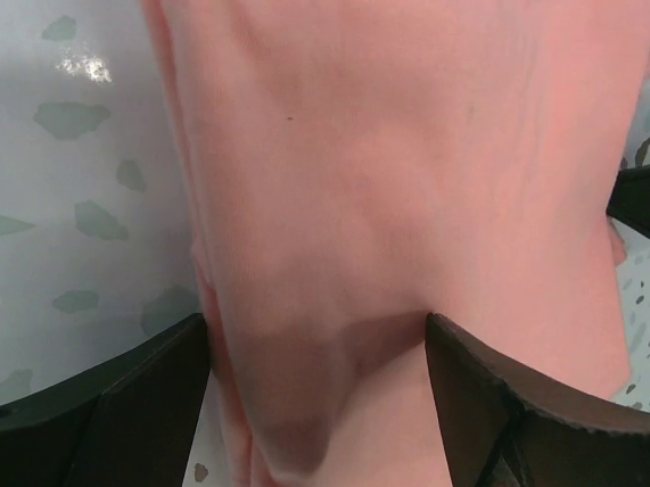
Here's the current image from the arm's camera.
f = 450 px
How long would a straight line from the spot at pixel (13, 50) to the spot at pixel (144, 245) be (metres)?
About 0.059 metres
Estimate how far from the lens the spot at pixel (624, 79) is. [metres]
About 0.193 metres
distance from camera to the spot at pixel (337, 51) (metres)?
About 0.139 metres
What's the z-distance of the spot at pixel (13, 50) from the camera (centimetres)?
About 11.2 centimetres
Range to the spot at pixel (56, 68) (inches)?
About 4.6 inches
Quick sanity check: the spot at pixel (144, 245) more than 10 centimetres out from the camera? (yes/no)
Yes
